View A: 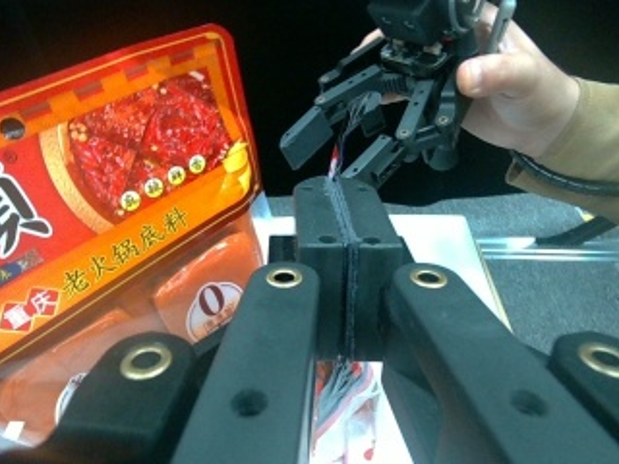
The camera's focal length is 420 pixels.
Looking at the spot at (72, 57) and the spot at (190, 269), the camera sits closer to the spot at (190, 269).
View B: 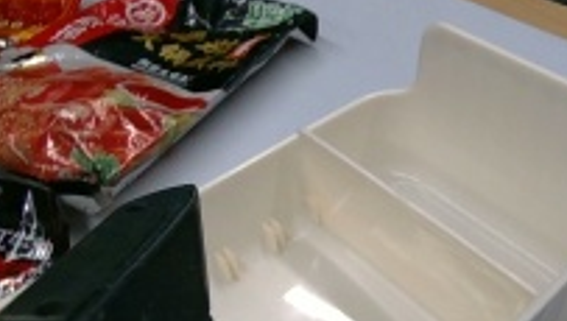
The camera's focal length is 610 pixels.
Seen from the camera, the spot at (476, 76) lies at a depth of 9.8 inches.
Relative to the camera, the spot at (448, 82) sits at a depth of 10.4 inches.
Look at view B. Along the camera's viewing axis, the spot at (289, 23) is 15.6 inches out.
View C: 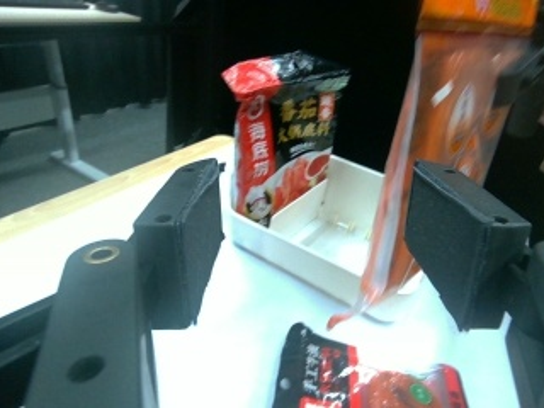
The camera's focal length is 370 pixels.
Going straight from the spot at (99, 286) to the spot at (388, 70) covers 49.2 inches.
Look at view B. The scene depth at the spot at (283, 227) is 11.3 inches.
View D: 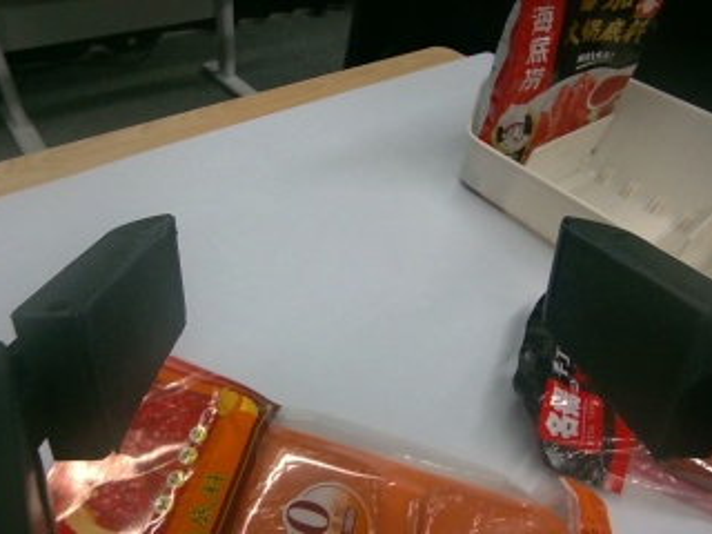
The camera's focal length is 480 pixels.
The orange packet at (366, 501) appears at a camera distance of 8.4 inches.
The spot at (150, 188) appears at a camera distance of 14.8 inches.
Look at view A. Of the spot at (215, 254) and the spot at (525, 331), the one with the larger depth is the spot at (525, 331).
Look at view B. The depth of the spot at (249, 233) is 10.9 inches.
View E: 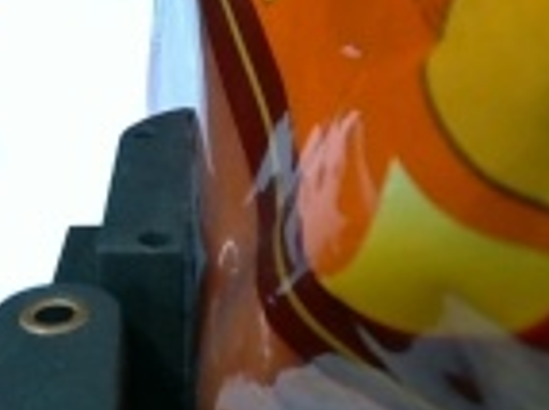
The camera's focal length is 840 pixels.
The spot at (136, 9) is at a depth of 23.1 inches.
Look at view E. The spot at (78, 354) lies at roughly 2.9 inches from the camera.
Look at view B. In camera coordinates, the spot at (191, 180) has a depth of 13.4 inches.
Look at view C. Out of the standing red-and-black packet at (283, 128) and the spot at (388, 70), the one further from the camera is the spot at (388, 70).
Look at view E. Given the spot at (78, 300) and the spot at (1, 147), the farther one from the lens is the spot at (1, 147).
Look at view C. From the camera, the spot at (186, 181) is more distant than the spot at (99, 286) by 1.2 inches.
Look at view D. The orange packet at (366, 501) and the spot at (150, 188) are 11.3 inches apart.
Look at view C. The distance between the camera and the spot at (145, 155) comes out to 80.5 inches.
